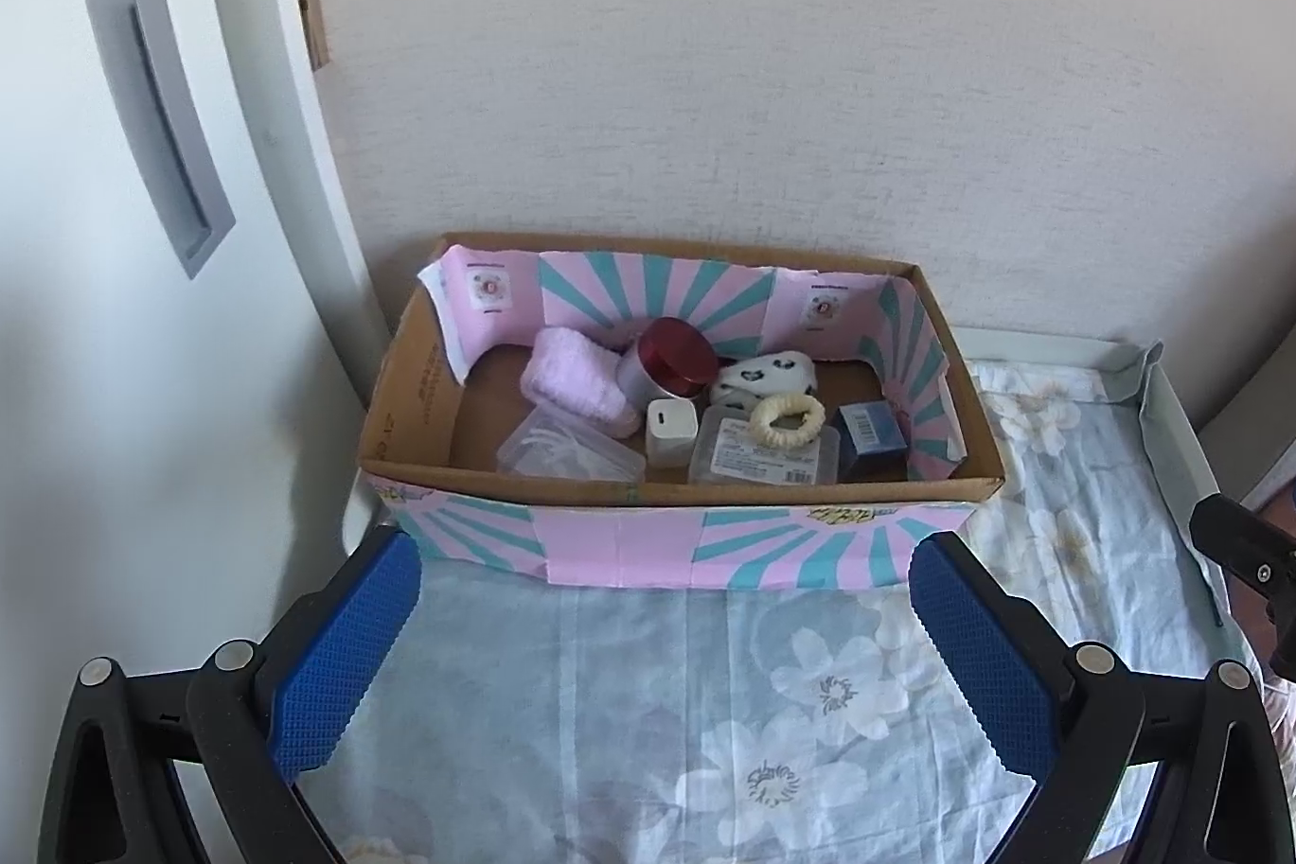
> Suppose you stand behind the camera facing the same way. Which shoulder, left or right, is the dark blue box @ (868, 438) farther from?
Left.
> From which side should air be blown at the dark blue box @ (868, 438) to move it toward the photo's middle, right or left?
Right.
